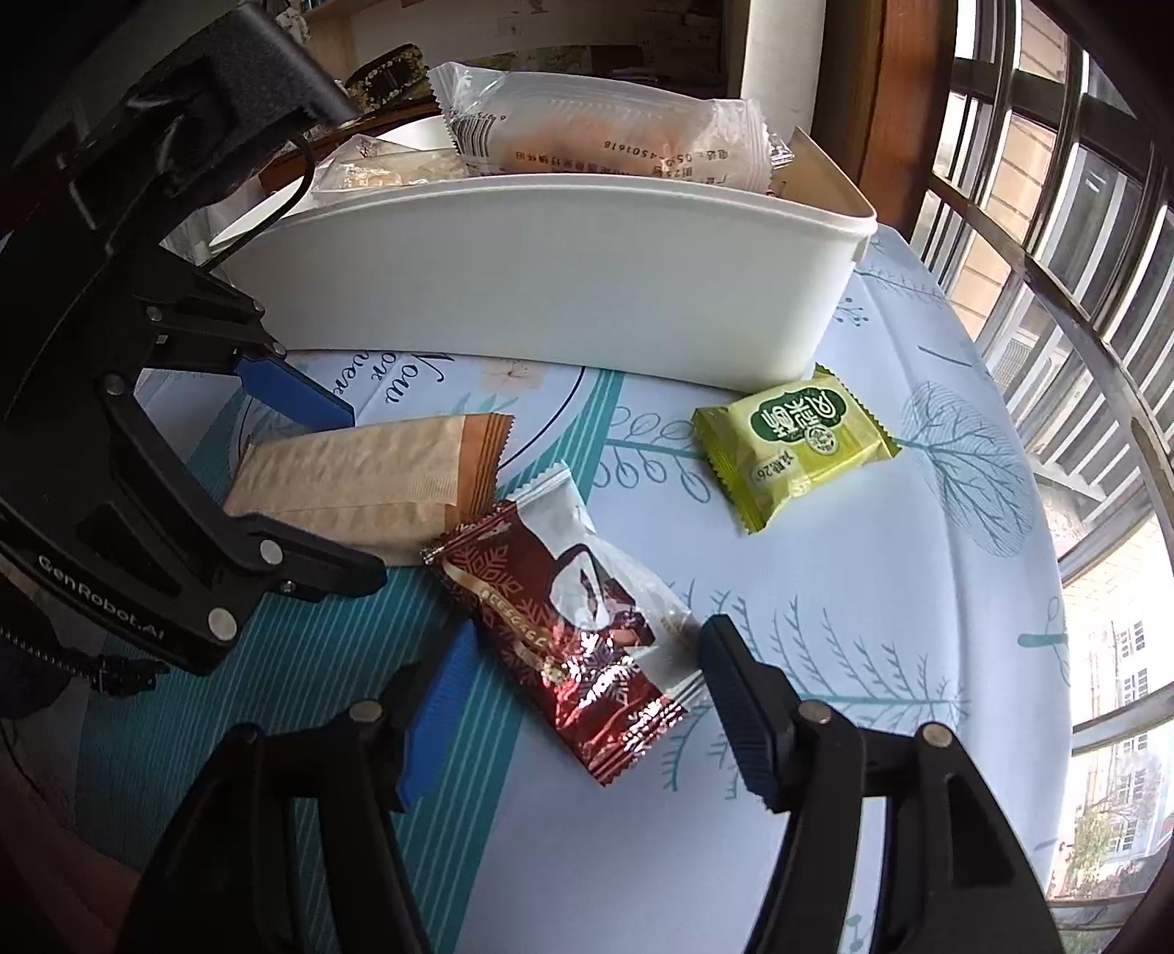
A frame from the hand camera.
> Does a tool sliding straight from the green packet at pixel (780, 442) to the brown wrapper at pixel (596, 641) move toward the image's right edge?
no
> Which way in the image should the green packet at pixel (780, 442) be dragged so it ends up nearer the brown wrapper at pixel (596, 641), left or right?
left
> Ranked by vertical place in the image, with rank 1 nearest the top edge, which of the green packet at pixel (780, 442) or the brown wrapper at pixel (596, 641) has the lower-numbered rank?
the green packet
